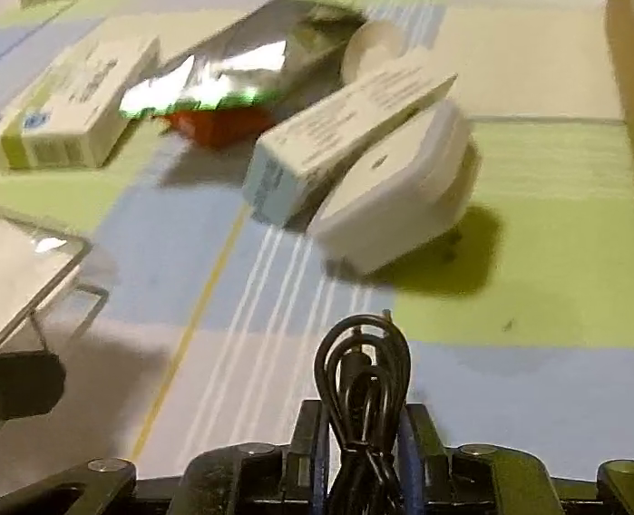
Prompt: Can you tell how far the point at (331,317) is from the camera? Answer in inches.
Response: 10.1 inches

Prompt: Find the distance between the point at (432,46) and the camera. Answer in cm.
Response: 44.5 centimeters

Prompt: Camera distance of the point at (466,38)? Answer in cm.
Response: 45.4 centimeters

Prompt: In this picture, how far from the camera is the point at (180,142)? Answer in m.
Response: 0.379 meters

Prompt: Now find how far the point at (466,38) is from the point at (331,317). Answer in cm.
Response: 28.3 centimeters

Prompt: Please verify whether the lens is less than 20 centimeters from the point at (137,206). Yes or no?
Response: no

